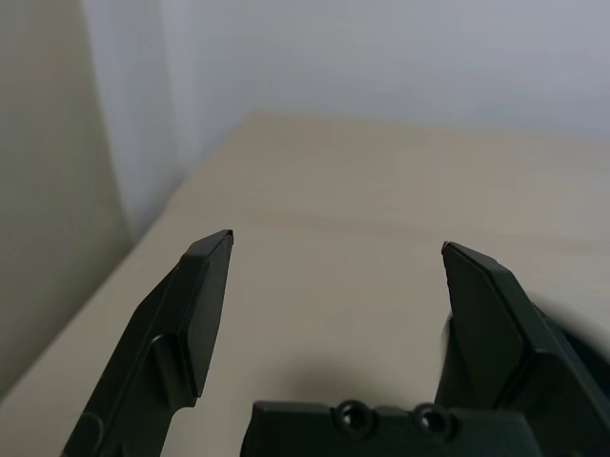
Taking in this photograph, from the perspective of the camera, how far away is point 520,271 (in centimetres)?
38.7

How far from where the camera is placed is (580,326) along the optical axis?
0.325 m
